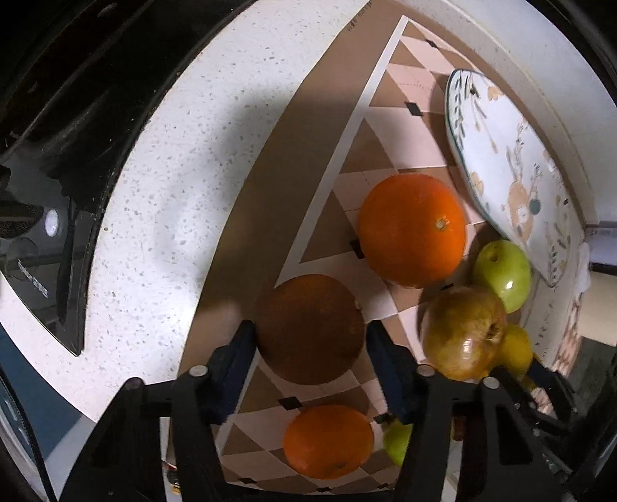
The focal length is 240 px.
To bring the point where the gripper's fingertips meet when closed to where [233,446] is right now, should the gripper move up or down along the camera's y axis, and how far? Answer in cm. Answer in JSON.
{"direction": "down", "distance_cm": 7.3}

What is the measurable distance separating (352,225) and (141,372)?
0.129m

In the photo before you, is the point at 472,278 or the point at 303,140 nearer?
the point at 303,140

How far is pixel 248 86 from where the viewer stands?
8.7 cm

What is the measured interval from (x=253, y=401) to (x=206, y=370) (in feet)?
0.136

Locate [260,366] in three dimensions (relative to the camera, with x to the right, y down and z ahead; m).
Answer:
(-0.023, 0.049, 0.102)

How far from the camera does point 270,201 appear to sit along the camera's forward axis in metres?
0.094

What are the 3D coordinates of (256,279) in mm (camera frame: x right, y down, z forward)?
(-22, 7, 96)

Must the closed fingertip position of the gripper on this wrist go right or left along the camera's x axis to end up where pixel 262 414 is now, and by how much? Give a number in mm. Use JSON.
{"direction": "left", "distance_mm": 25}

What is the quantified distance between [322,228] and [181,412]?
0.087 m

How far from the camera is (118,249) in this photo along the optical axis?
8.3cm

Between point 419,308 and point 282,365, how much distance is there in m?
0.074

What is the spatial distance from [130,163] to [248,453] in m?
0.170

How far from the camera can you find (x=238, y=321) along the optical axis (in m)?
0.096

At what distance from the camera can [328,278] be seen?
0.099 meters

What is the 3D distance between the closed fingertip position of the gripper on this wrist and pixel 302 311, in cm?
3.4

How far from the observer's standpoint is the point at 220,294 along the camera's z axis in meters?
0.094

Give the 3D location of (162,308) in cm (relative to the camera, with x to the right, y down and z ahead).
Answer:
(-6.7, 2.1, 8.9)

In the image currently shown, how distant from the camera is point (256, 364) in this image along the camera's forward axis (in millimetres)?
102

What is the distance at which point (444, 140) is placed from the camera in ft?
0.350

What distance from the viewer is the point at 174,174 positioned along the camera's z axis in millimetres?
86

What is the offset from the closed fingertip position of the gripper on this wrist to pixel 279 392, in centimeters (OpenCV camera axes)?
(-1.5, 2.9, -2.8)

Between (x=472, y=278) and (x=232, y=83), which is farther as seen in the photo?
(x=472, y=278)

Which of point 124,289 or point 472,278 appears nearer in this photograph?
point 124,289

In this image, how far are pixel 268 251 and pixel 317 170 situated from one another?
0.134 ft
